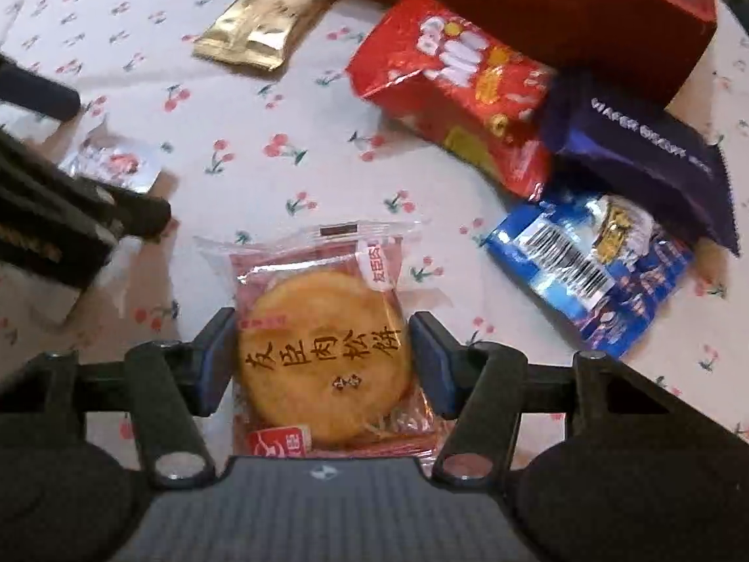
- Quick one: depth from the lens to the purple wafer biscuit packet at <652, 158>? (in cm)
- 16.6 cm.
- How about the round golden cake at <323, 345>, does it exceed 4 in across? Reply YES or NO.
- NO.
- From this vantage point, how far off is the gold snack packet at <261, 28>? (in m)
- 0.238 m.
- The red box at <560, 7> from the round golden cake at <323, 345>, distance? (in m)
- 0.179 m.
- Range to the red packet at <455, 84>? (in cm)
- 19.0 cm.
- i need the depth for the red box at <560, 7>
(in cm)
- 19.1 cm.
